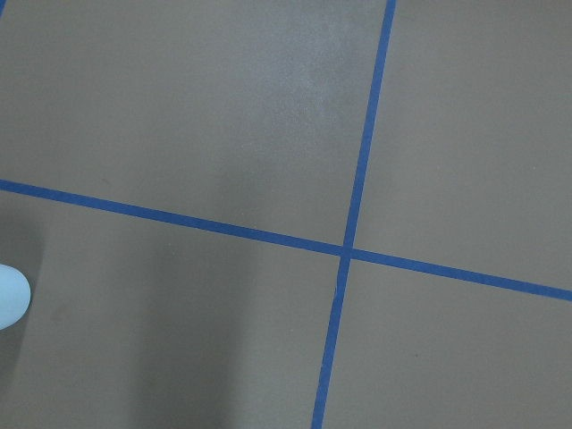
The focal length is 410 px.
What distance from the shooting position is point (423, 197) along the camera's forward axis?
1.375 ft

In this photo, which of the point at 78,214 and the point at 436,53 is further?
the point at 436,53

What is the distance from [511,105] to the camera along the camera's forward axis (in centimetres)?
43.8

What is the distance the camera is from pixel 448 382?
1.300 ft

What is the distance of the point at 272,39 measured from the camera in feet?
1.424

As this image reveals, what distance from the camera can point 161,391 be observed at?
38.1cm

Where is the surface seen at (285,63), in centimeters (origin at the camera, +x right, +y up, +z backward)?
(-0.1, 15.6, -43.1)

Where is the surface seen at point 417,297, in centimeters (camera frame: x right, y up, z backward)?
(12.9, -8.3, -40.6)

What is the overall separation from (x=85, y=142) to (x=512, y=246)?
1.448ft

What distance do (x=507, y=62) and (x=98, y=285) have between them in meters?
0.480

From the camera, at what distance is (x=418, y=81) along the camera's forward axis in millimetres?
436

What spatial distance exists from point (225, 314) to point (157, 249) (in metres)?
0.090

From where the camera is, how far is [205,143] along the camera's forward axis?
1.362 feet

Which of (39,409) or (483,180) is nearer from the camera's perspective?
(39,409)

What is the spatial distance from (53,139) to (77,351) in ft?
0.677

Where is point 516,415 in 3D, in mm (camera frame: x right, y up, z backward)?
(221, -195, -395)

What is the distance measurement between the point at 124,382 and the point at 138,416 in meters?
0.032

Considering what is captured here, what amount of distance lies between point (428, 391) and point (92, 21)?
0.502 meters

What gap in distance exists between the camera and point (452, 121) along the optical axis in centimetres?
43.2

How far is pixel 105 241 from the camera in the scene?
1.303ft
